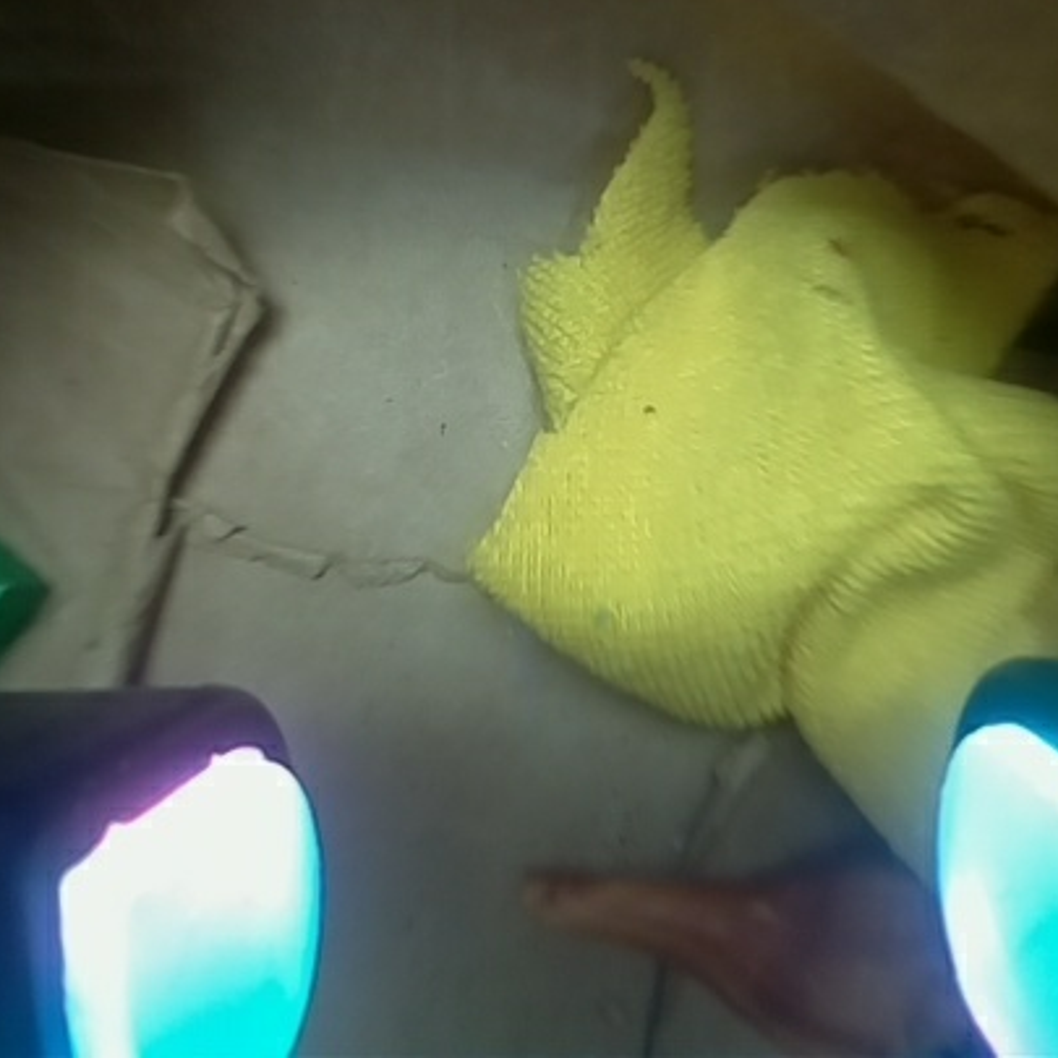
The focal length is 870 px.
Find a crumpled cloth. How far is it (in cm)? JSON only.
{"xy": [803, 484], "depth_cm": 11.6}
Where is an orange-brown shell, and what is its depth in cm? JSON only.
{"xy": [764, 941], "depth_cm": 13.5}
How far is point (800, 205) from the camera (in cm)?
13.9
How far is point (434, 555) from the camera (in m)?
0.148
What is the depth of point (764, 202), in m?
0.142
